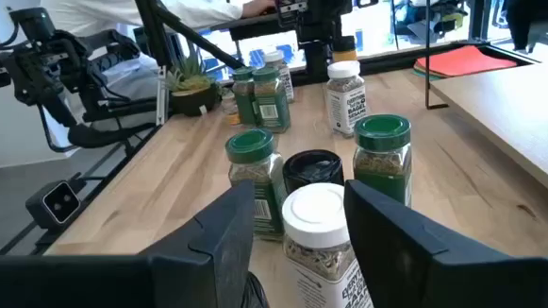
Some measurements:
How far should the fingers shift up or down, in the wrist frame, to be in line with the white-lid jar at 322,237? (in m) For the arm to point straight at the white-lid jar at 322,237, its up/down shift in the gripper's own frame is 0.049 m down.
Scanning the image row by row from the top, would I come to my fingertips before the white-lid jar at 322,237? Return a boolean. True.
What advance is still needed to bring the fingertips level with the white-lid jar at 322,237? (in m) Counting only the direction the gripper points, the white-lid jar at 322,237 is ahead of the jaw tips by 0.038 m.
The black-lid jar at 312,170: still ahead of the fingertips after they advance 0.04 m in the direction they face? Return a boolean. true
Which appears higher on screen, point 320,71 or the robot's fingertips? In the picture, point 320,71 appears higher than the robot's fingertips.
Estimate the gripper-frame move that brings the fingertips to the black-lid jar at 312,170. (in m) The hand-frame displacement from the fingertips to the black-lid jar at 312,170 is 0.018 m to the right, 0.043 m down and 0.104 m forward.
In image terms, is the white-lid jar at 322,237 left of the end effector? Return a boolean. false
